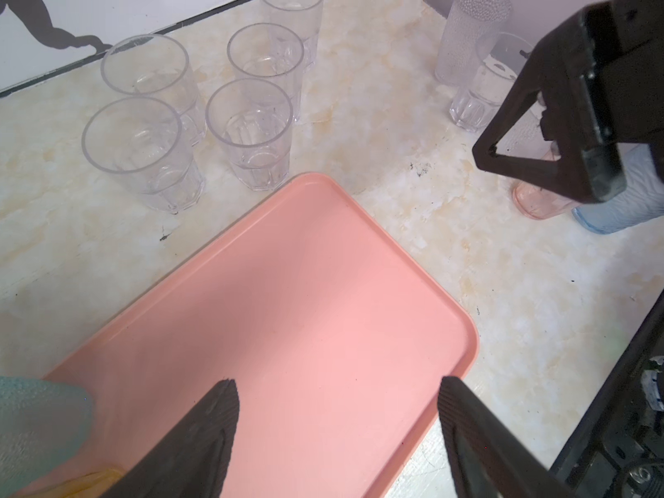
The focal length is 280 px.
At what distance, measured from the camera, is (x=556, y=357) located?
299 mm

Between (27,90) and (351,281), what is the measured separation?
0.489m

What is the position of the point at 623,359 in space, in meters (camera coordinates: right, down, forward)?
(0.318, 0.112, 0.303)

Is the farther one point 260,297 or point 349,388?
point 260,297

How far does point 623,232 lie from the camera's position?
0.358 metres

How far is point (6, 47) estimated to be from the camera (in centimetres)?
36.4

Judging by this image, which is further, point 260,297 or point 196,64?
point 196,64

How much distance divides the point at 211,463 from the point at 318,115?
385mm

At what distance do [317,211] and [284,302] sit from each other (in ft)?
0.351

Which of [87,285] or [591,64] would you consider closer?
[591,64]

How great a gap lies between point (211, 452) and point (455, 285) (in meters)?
0.295

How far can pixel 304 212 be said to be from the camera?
0.333 metres

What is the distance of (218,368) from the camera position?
0.273 meters

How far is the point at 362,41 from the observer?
44.7cm

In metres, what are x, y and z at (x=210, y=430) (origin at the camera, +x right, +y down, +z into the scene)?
(-0.034, 0.047, 0.080)

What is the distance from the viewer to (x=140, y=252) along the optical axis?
30.7cm

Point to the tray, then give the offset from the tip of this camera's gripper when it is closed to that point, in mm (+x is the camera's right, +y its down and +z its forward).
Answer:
[322, 279], offset (-11, -16, 212)

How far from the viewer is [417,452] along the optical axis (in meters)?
0.262
